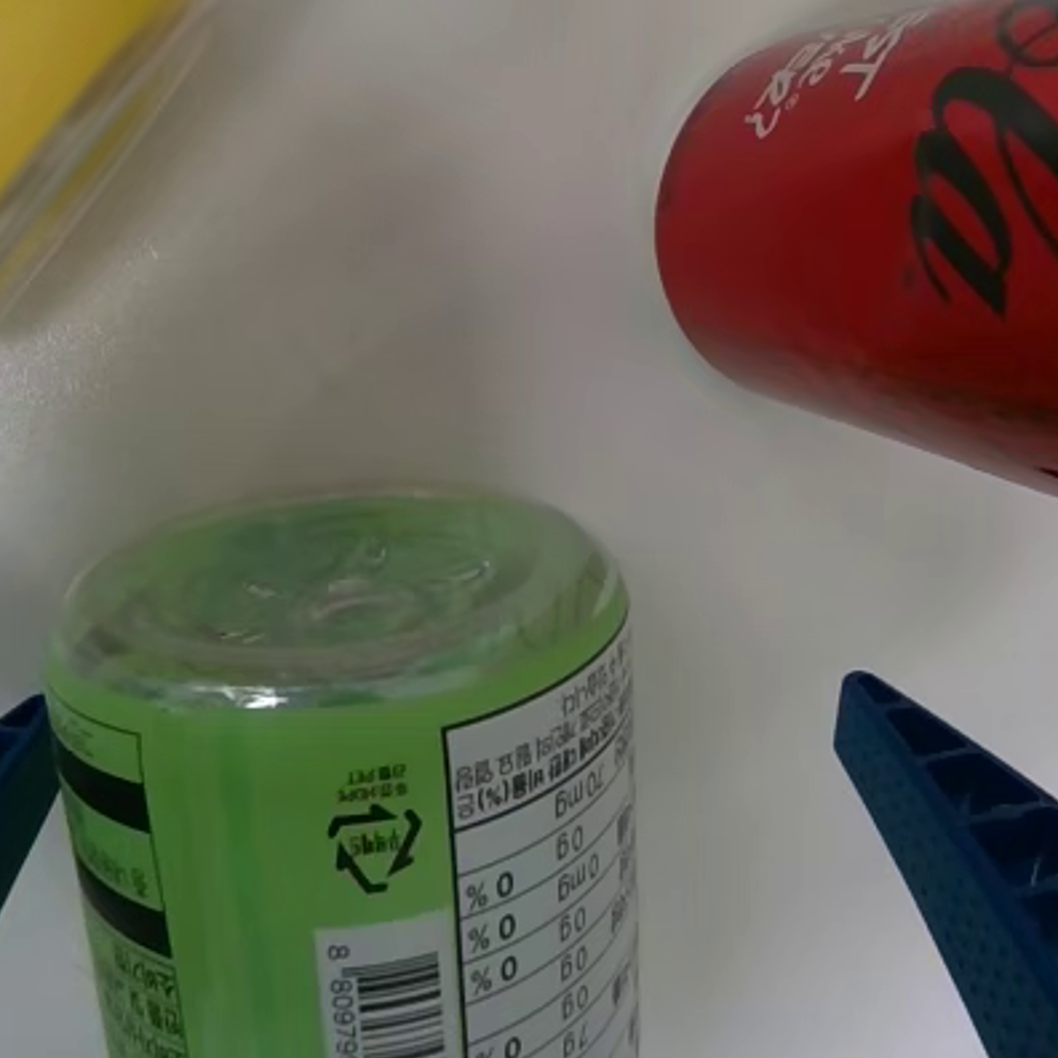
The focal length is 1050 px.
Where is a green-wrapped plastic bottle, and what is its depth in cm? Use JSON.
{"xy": [351, 891], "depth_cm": 9.0}
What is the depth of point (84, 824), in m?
0.10
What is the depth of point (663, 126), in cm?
15.0
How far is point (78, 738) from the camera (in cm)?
9.7
